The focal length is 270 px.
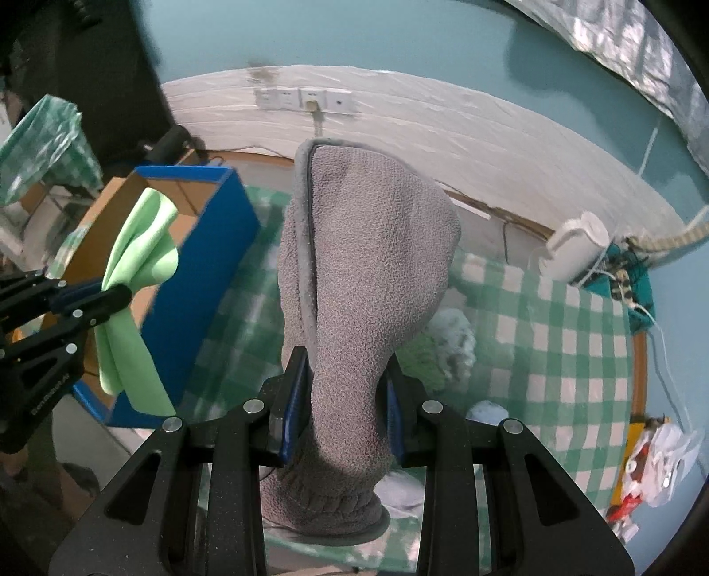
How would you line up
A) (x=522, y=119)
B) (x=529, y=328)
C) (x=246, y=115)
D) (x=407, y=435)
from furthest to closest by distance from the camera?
(x=246, y=115) → (x=522, y=119) → (x=529, y=328) → (x=407, y=435)

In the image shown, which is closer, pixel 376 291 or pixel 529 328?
pixel 376 291

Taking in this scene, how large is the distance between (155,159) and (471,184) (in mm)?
1147

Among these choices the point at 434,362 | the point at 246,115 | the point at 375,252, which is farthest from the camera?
the point at 246,115

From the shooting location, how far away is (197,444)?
0.204 feet

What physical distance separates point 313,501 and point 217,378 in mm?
226

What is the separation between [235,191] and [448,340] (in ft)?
0.946

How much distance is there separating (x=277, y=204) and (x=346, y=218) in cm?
28.4

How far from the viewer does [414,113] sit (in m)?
0.635

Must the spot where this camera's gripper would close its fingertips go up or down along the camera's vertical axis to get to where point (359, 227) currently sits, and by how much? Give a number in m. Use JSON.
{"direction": "up", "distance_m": 0.062}

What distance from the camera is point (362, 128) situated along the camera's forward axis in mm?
741

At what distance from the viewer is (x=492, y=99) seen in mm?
497

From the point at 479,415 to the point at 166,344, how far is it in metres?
0.343

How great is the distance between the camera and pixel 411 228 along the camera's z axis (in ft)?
0.393

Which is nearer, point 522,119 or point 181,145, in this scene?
point 522,119

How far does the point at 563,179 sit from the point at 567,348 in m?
0.611

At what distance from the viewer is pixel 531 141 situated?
1.768ft

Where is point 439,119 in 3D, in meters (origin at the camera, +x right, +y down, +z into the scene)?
(0.268, -0.462, 0.621)

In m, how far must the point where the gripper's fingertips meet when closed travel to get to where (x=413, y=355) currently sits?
0.161

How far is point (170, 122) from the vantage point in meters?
0.862

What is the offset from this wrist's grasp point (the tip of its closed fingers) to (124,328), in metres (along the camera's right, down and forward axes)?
(-0.158, -0.006, 0.019)

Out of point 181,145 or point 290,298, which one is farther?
point 181,145

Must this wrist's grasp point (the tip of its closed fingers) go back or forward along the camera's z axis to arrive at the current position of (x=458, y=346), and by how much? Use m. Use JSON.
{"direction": "forward", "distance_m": 0.128}

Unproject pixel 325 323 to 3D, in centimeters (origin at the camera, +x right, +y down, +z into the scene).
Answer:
(-0.6, 1.4, 10.3)

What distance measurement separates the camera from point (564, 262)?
617 millimetres

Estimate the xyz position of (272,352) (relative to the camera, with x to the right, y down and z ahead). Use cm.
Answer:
(-7.6, 7.1, 28.5)

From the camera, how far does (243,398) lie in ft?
0.852
